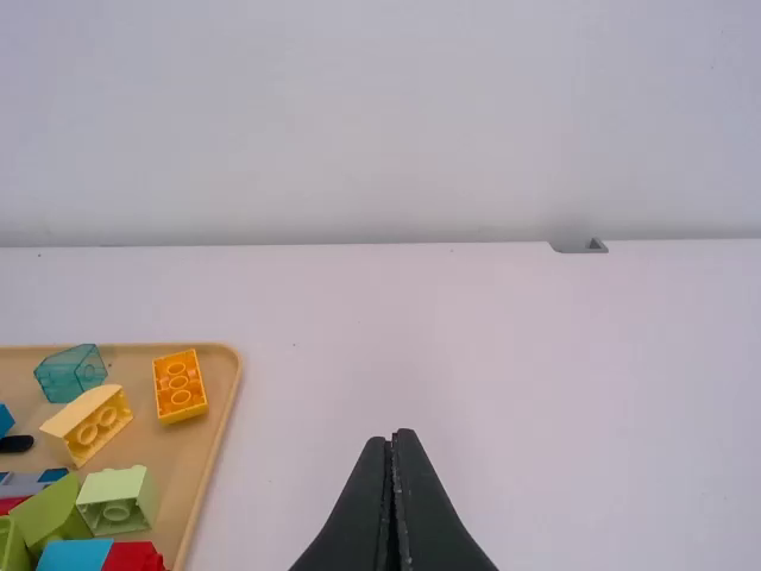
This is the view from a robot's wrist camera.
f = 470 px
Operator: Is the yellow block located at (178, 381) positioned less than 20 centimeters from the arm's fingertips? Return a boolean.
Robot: false
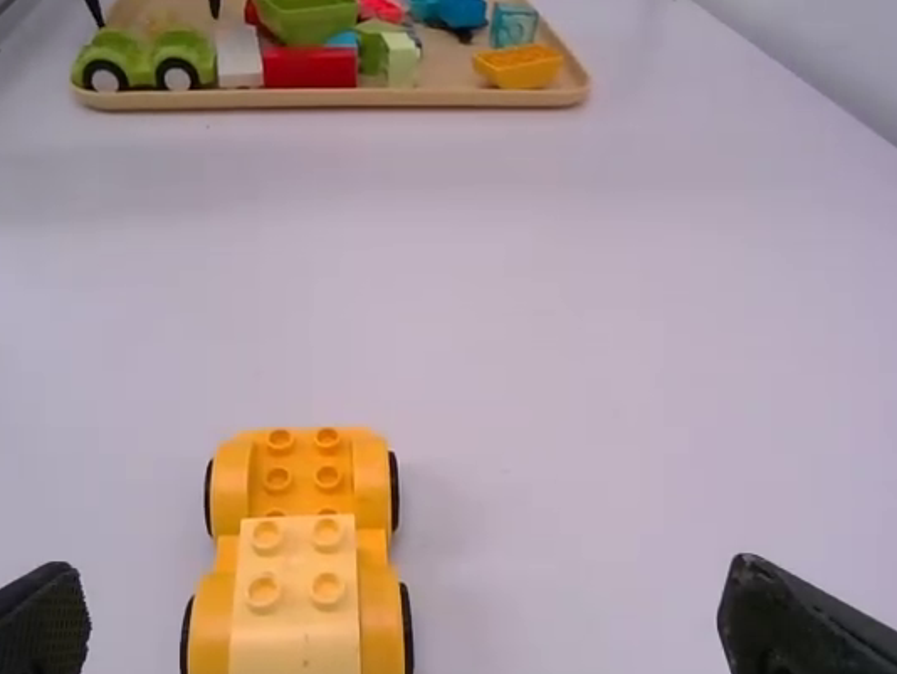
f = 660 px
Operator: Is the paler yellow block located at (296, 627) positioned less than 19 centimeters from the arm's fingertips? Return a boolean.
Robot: true
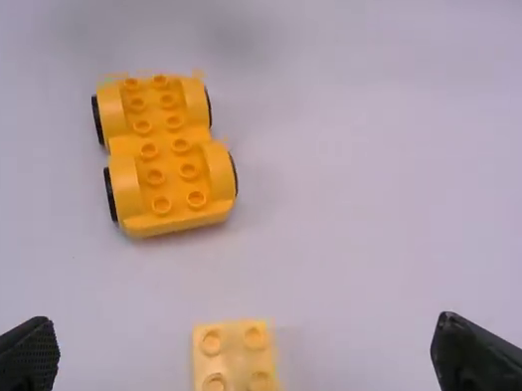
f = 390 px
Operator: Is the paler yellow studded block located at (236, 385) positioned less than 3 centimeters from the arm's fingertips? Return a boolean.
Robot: false
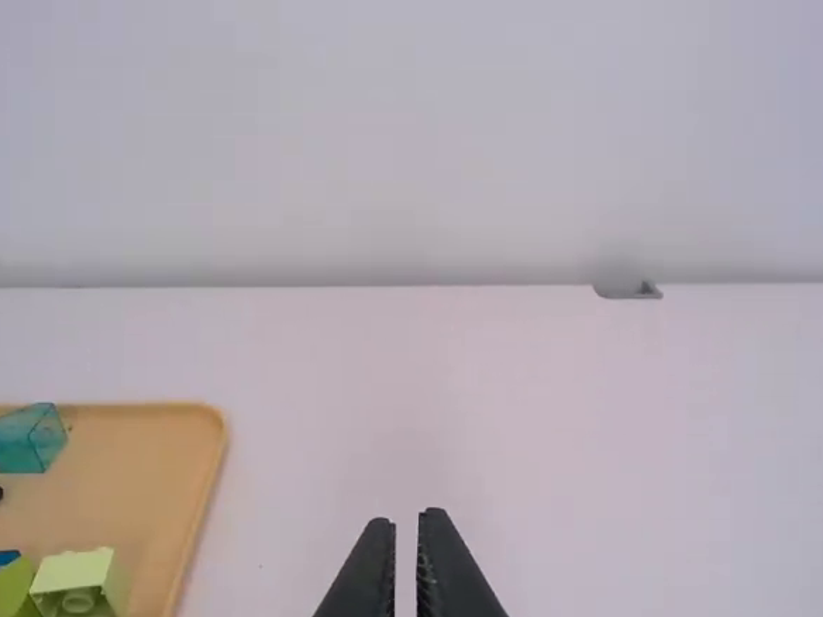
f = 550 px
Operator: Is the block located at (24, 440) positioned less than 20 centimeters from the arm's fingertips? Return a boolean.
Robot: false
